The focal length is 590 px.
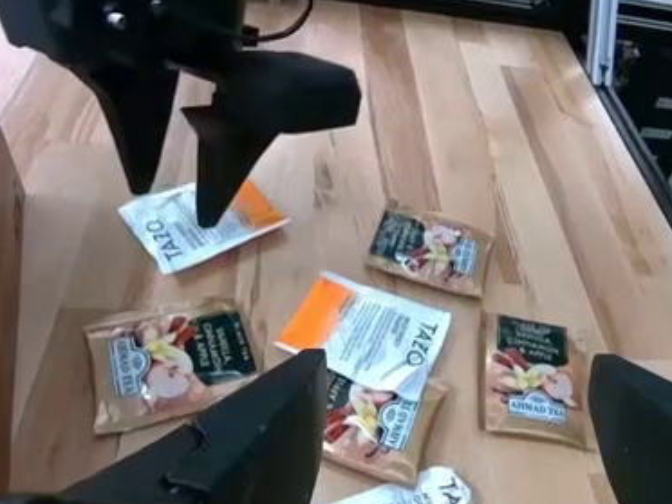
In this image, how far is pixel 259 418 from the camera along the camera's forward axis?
3.00 inches

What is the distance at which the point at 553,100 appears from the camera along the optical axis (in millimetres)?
529

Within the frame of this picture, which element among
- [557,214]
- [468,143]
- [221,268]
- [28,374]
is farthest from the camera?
[468,143]

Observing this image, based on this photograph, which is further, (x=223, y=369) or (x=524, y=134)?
(x=524, y=134)

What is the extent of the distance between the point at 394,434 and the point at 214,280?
0.137m

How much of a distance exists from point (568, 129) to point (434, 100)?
12.1 cm

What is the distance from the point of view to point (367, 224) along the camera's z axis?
15.31 inches

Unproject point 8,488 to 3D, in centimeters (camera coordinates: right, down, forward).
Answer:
(-13.5, 9.9, 25.7)

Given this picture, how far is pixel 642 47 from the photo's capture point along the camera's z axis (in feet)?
2.097

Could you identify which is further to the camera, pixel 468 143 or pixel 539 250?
pixel 468 143

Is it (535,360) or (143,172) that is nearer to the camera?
(535,360)

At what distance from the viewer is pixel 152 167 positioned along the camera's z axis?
14.22 inches

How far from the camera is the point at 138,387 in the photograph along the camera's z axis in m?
0.293

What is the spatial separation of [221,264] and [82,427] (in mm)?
115

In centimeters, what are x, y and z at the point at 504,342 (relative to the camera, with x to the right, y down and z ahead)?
(9.8, 5.2, 32.7)

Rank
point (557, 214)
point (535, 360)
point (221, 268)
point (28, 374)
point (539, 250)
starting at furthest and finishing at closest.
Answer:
point (557, 214) → point (539, 250) → point (221, 268) → point (535, 360) → point (28, 374)

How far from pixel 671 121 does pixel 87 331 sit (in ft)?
2.294

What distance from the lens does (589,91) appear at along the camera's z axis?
549 millimetres

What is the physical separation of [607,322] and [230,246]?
0.238 metres

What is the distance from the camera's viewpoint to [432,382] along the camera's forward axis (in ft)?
1.003

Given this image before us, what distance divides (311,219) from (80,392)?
167 millimetres

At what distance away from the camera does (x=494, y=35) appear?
605 millimetres

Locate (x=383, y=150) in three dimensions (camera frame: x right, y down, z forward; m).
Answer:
(0.038, -0.076, 0.448)
